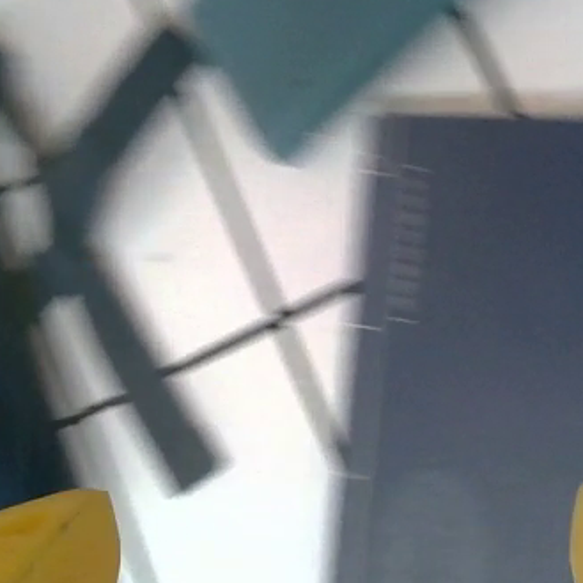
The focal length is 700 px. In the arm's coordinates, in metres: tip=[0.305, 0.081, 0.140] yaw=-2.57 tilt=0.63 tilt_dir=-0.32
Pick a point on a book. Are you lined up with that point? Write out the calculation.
Book: at (559, 399)
Spot straight below the gripper: (514, 383)
Gap right in the image: about 0.012 m
Gap up in the image: about -0.003 m
Image right, in the arm's axes = (cos(yaw), sin(yaw)) = (cos(-2.57), sin(-2.57)) = (-0.841, -0.541)
Image up, in the arm's axes = (-sin(yaw), cos(yaw)) = (0.541, -0.841)
Move = gap right * image right + gap up * image up = 0.012 * (-0.841, -0.541) + (-0.003) * (0.541, -0.841) = (-0.012, -0.004) m
Goal = tip + move = (0.305, 0.081) + (-0.012, -0.004) = (0.293, 0.077) m
Distance to move = sqrt((-0.012)^2 + (-0.004)^2) = 0.013 m
Lined up (within 0.02 m)? 0.013 < 0.02, so yes
